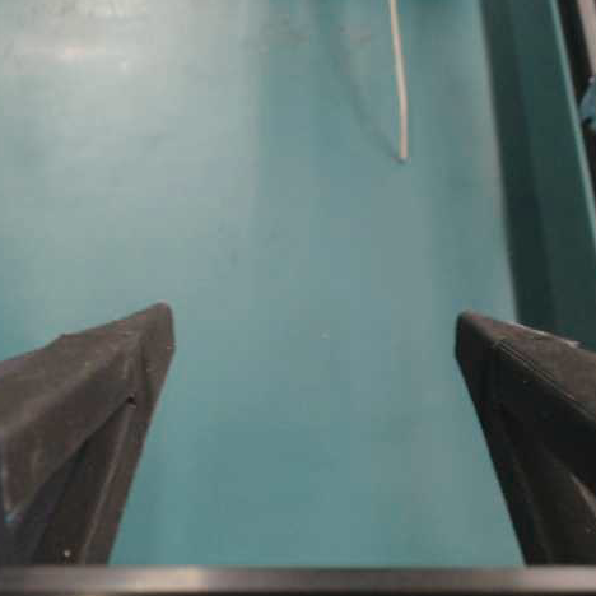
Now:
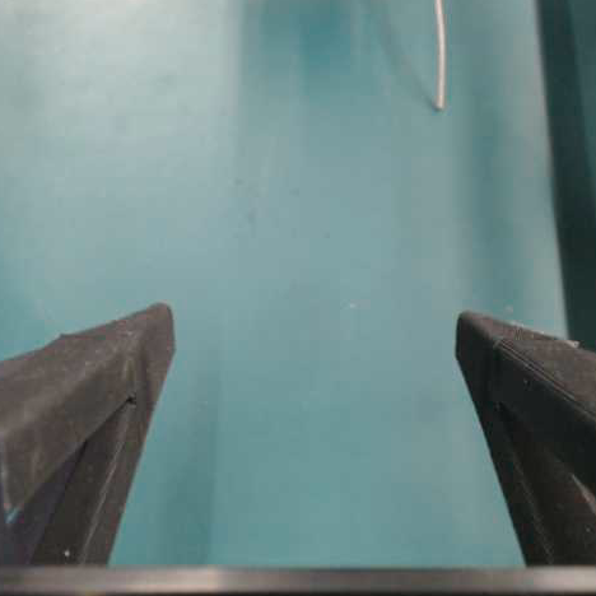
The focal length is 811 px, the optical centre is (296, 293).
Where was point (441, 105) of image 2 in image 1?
[404, 157]
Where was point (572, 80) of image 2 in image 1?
[521, 133]
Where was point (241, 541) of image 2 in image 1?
[230, 550]
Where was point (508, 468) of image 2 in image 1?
on the gripper
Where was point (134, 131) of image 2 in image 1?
[126, 184]
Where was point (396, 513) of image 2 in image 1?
[371, 522]
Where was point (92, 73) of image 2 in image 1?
[87, 133]
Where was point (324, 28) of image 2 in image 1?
[297, 90]
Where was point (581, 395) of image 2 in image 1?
on the gripper
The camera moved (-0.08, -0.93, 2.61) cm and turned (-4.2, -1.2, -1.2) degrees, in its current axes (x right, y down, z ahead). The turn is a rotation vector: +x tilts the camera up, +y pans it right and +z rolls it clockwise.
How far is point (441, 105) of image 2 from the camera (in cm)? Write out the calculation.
Same point in image 1: (404, 157)
Lens distortion: small
With the camera's turn undone = (404, 157) rotated by (4.2, 1.2, 1.2) degrees = (427, 97)
Disparity in x = 427 - 441 = -14 px
Pixels from centre = 427 - 296 = 131 px
Depth = (focal length × move right - pixels from centre × move ahead) / disparity = (811 × (-0.08) - 131 × 2.61) / (-14) = (-64.88 - 341.91) / (-14) = -406.79 / (-14) = 29.1 cm
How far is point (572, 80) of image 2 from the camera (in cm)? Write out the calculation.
Same point in image 1: (521, 133)
Lens distortion: small
With the camera's turn undone = (521, 133) rotated by (4.2, 1.2, 1.2) degrees = (547, 74)
Disparity in x = 547 - 572 = -25 px
Pixels from centre = 547 - 296 = 251 px
Depth = (focal length × move right - pixels from centre × move ahead) / disparity = (811 × (-0.08) - 251 × 2.61) / (-25) = (-64.88 - 655.11) / (-25) = -719.99 / (-25) = 28.8 cm
